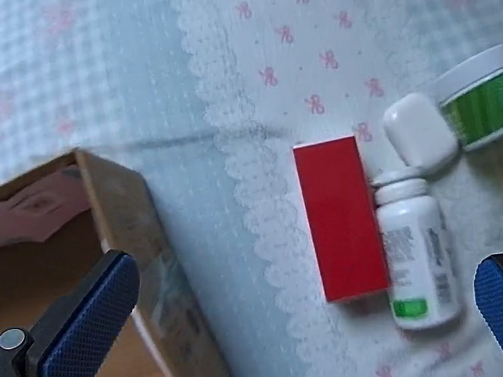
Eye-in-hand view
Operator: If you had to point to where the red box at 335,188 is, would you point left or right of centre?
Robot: Right
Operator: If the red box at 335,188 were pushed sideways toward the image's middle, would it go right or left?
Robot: Left
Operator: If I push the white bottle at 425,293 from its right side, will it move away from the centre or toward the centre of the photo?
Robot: Toward the centre
